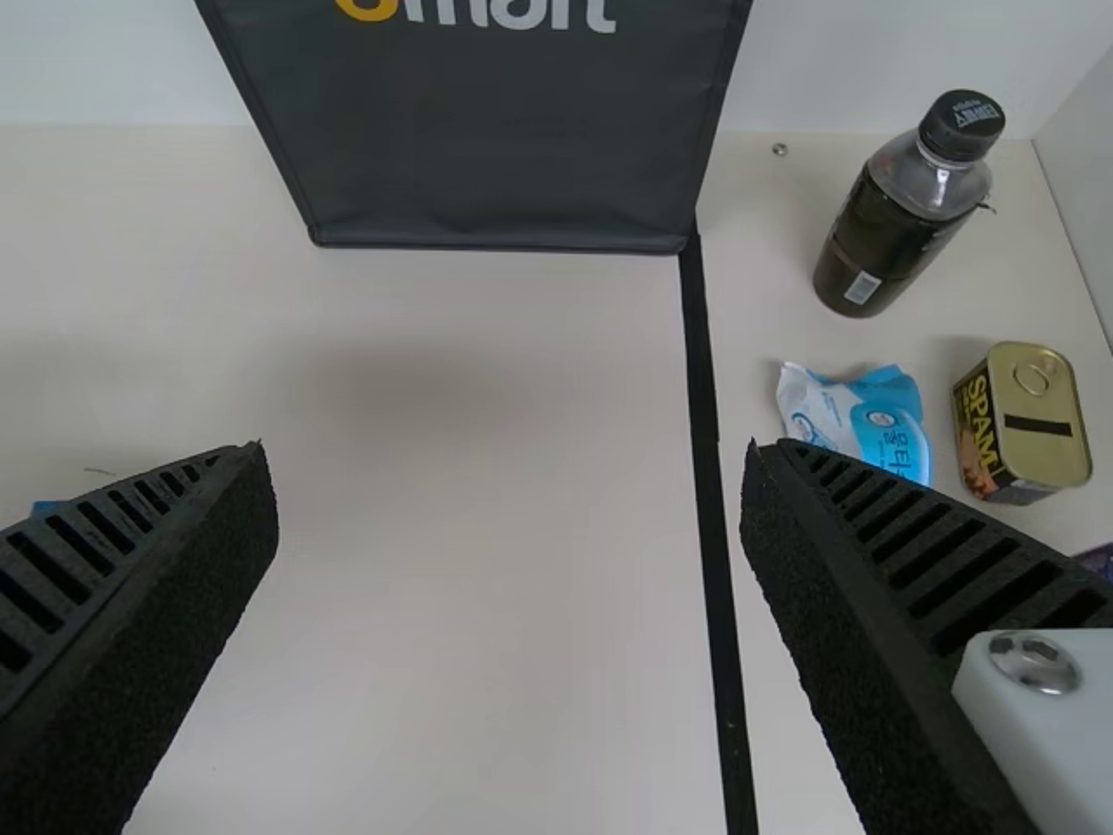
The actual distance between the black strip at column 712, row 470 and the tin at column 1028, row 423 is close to 207 mm.
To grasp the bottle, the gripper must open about 74 mm.
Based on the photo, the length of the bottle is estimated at 170 mm.
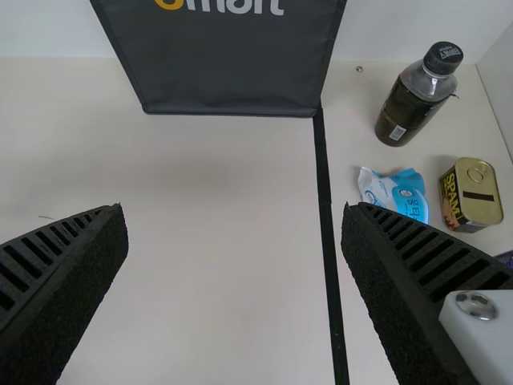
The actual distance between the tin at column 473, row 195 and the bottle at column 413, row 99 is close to 161 mm.
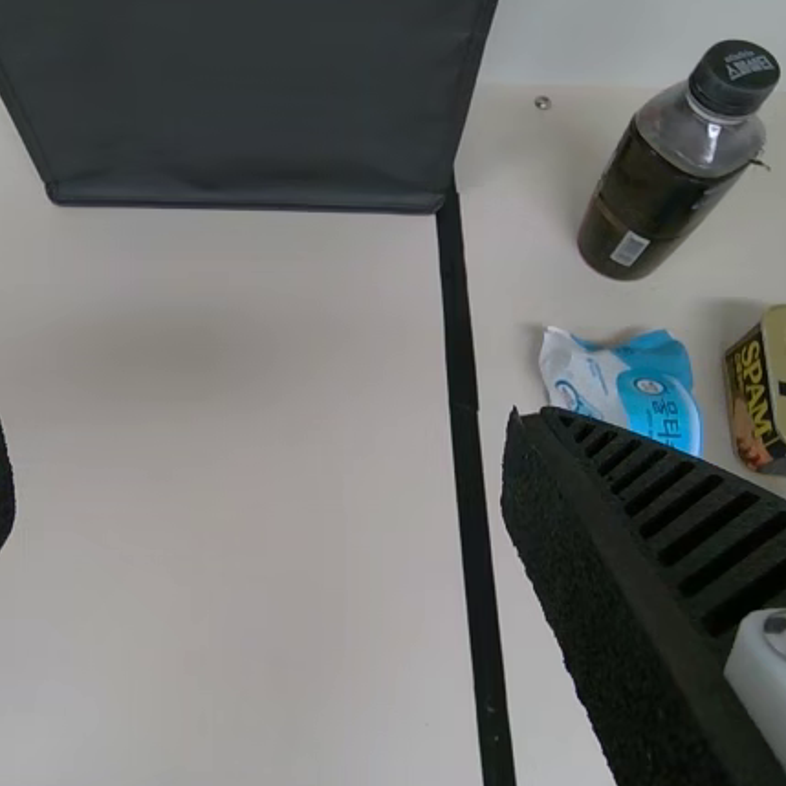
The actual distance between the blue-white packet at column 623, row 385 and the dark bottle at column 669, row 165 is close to 135 mm.
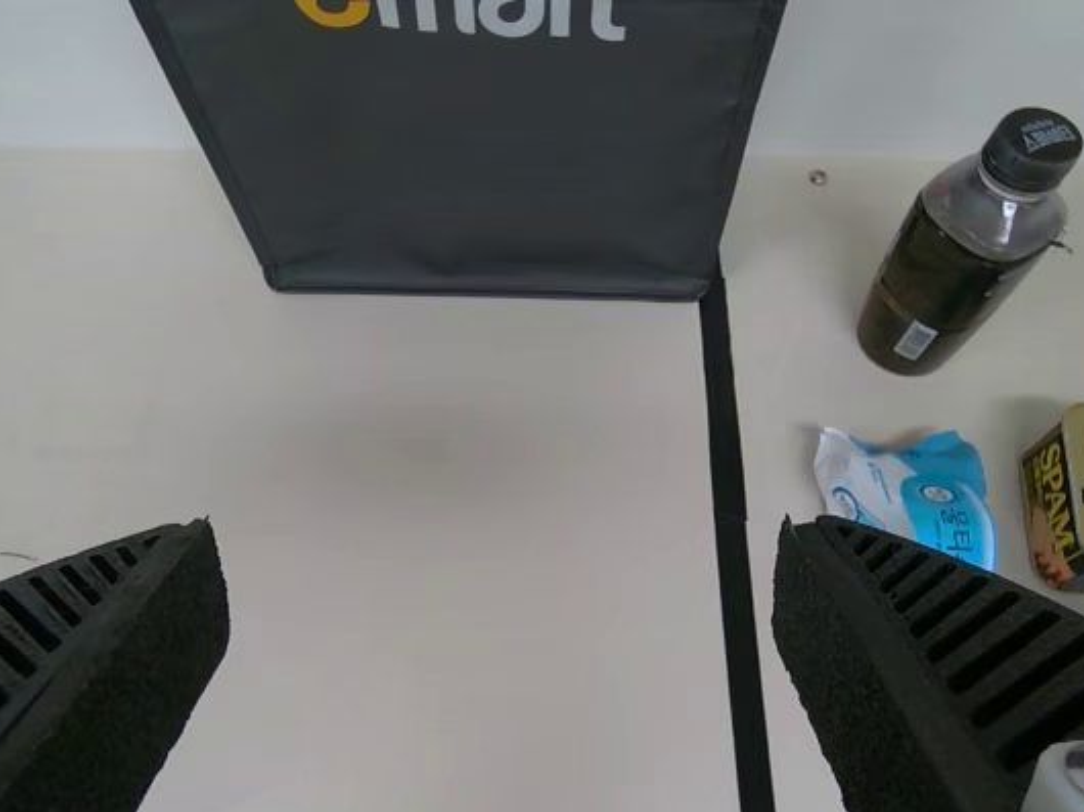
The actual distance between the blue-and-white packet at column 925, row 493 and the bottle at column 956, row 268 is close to 126 mm.
